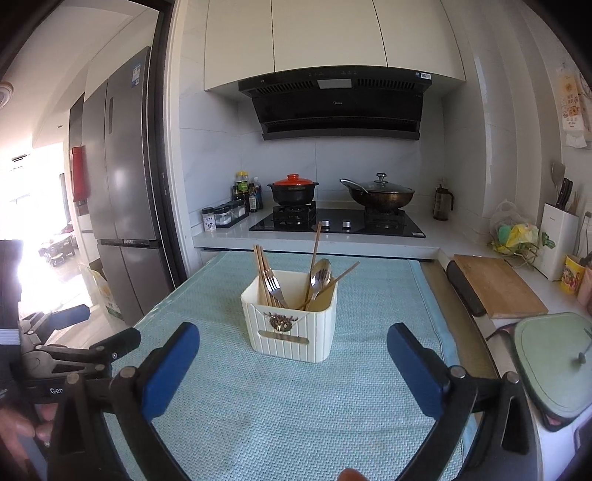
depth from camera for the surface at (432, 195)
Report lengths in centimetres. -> Approx. 111.2 cm
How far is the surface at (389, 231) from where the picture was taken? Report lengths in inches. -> Approx. 34.3 in
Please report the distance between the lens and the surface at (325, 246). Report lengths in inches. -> Approx. 32.0 in
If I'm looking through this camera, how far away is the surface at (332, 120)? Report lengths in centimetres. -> Approx. 101.4 cm
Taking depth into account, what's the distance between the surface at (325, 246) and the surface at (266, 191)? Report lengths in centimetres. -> Approx. 73.4 cm
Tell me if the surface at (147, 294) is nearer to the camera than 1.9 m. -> Yes
